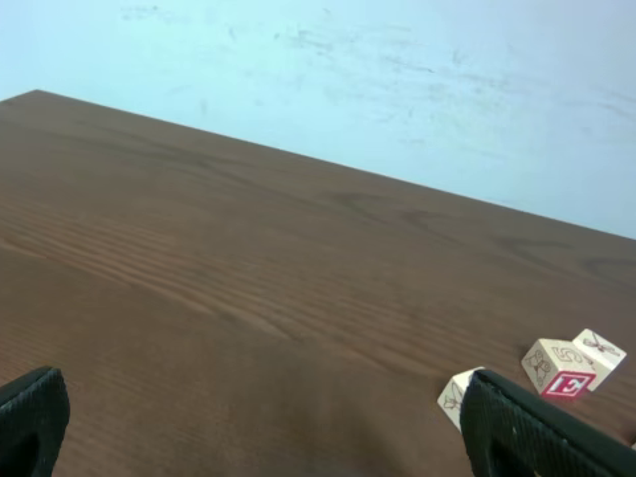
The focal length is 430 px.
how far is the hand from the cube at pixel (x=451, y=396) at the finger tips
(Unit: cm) 24.1
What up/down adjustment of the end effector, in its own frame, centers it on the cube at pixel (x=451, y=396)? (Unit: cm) down 14.9
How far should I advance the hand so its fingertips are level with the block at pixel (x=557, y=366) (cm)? 16.4
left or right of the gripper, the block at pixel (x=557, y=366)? right
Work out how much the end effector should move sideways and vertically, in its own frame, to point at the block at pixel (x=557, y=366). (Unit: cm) right 21.2, down 14.4
